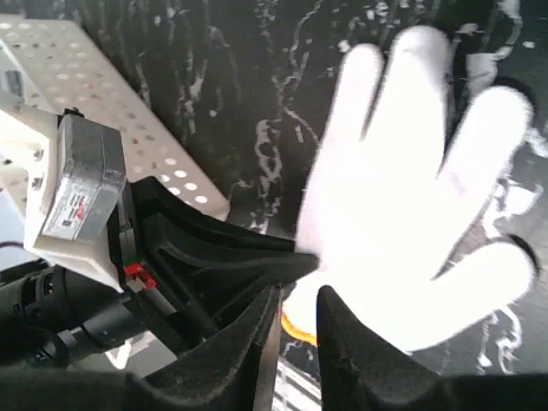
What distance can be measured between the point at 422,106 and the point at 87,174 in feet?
0.511

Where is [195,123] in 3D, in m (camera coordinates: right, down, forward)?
(-0.063, -0.066, 0.386)

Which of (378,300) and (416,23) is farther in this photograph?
(378,300)

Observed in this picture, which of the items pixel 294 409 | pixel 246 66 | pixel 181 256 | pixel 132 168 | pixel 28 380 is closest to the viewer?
pixel 28 380

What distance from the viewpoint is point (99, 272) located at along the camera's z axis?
216 mm

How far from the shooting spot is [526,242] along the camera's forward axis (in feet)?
0.704

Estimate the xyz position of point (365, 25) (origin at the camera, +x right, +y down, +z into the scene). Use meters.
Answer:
(0.049, -0.095, 0.247)

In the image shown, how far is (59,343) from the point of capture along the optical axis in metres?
0.250

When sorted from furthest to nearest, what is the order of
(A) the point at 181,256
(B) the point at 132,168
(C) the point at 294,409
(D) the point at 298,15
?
(C) the point at 294,409, (B) the point at 132,168, (D) the point at 298,15, (A) the point at 181,256

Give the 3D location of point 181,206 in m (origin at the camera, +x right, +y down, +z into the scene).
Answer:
(-0.053, 0.001, 0.270)

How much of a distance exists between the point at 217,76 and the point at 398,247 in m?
0.185

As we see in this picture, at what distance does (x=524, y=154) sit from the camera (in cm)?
20.5

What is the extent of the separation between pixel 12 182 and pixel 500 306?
54.8cm

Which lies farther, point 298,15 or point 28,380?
point 298,15

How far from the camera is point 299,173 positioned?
1.035 feet

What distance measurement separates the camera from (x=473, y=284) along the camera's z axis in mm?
236

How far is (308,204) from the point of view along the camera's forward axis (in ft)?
0.999

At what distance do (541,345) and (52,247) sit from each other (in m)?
0.236

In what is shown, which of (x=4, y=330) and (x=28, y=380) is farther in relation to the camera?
(x=4, y=330)

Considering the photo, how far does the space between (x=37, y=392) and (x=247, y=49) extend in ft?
1.015

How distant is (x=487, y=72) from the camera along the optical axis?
0.682ft

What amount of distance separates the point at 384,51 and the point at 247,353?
20.1 centimetres

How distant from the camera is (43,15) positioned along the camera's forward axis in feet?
1.777
